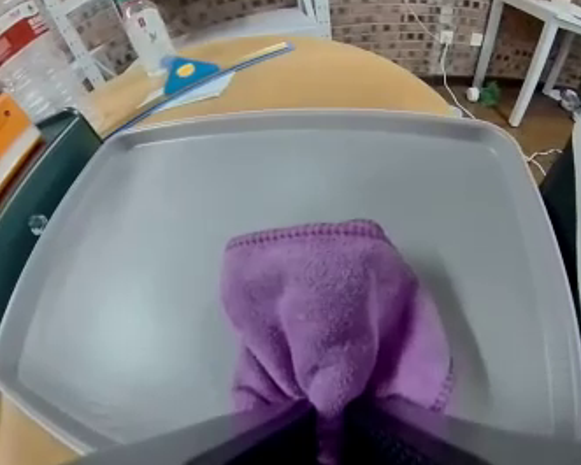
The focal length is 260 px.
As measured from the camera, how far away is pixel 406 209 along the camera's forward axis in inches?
6.03

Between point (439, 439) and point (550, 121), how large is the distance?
2.036 m

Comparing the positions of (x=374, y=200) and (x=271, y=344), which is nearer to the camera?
(x=271, y=344)

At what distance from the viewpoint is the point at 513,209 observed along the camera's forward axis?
0.138 meters

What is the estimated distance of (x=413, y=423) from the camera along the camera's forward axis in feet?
0.205

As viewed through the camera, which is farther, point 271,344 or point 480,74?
point 480,74

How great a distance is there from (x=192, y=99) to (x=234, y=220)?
0.853 feet

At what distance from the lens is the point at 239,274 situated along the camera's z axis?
0.332 feet

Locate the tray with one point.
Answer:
(179, 206)

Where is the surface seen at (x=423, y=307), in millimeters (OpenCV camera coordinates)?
(54, 30, 96)

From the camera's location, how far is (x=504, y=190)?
14.7cm

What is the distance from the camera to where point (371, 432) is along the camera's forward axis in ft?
0.216

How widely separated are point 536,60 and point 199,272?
166.9 centimetres

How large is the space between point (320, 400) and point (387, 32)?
5.873 ft

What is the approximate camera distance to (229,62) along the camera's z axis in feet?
1.310

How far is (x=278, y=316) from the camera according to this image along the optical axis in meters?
0.096

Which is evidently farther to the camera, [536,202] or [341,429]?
[536,202]

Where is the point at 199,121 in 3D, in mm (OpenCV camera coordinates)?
(-79, -95, 221)
